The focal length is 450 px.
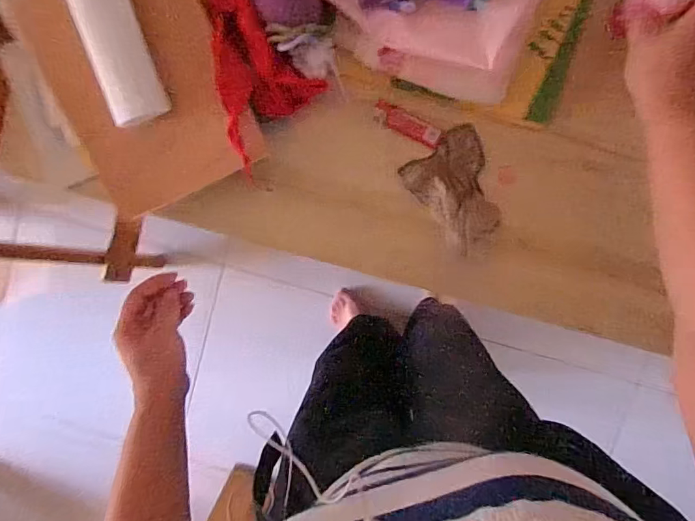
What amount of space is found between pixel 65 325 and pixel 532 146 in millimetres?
1658

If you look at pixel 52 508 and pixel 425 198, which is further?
pixel 52 508

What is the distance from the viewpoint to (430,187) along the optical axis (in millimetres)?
503

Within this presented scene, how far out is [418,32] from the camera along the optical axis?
0.449m

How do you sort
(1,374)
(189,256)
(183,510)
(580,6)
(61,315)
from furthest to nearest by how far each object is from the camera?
(61,315) → (1,374) → (189,256) → (580,6) → (183,510)

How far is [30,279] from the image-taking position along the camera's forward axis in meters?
1.432

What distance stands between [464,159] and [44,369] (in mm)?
1645

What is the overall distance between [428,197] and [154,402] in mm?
352

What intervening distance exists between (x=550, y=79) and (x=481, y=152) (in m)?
0.106

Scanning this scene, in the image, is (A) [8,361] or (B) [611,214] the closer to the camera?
(B) [611,214]

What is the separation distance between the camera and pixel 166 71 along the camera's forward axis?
0.454 meters

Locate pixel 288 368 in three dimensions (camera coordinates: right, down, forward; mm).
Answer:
(-179, 328, 1365)

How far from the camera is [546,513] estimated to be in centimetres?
25.7

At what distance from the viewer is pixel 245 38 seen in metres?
0.447

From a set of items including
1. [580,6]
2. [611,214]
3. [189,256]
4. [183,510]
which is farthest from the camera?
[189,256]

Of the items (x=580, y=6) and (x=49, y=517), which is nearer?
(x=580, y=6)

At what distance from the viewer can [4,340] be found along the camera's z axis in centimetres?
140.6

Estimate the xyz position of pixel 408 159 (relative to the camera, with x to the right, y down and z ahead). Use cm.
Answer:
(7.0, -11.6, 52.0)

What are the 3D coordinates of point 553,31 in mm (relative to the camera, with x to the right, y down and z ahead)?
(219, -243, 480)

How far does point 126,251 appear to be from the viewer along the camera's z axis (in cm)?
114.1

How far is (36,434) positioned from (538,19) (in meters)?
1.890

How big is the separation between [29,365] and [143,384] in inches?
55.63

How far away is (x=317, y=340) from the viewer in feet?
4.499
